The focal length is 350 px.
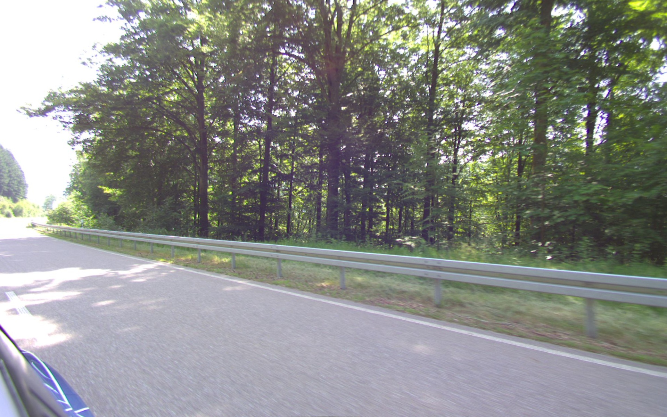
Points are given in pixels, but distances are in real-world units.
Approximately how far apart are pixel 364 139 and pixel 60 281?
14.6 meters

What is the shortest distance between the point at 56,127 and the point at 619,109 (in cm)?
3361

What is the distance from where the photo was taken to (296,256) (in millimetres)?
7651

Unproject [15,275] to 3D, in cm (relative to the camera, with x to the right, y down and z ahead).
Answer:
(-819, 172, 907)

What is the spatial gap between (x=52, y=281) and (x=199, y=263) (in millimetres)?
3701

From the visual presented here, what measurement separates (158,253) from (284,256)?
829cm

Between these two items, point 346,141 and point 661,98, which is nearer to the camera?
point 661,98

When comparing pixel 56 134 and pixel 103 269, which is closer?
pixel 103 269

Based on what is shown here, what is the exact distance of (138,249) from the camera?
16406 mm

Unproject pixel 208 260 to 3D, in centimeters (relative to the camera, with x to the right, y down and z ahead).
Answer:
(-398, 170, 1147)

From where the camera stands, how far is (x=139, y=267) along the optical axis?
10300 millimetres

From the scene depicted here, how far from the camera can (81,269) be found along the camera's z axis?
385 inches

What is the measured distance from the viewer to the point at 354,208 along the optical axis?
19.3 meters

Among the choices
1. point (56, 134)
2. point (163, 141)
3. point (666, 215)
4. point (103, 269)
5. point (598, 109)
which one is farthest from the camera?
point (163, 141)

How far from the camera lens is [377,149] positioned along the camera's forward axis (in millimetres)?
22363

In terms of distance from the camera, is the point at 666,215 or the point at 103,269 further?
the point at 103,269

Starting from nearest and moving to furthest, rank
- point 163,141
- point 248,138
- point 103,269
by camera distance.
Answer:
point 103,269 < point 248,138 < point 163,141

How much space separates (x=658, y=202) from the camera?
7448mm

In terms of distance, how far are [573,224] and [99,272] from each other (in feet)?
45.1

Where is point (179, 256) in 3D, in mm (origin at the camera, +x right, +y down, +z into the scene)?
(-5626, 1792, 13062)

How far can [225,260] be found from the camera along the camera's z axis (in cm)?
1130

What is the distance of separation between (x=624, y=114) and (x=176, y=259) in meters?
13.8

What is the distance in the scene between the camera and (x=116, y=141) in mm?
28872
